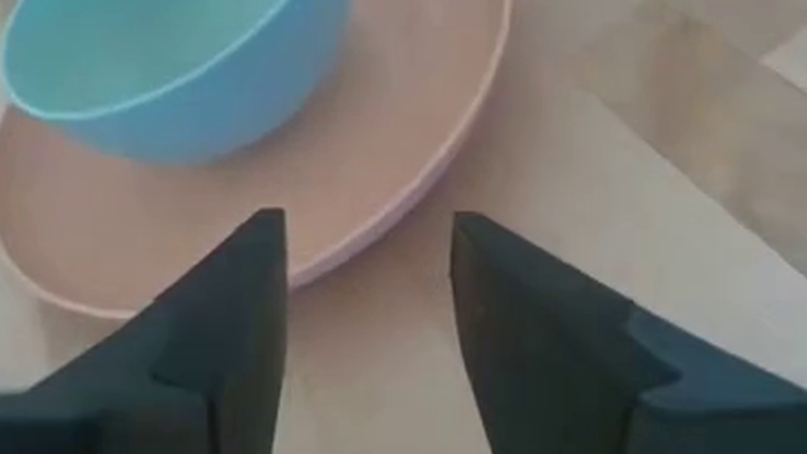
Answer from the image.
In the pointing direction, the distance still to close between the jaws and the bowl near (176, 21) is 24.5 centimeters.
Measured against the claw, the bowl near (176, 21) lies left.
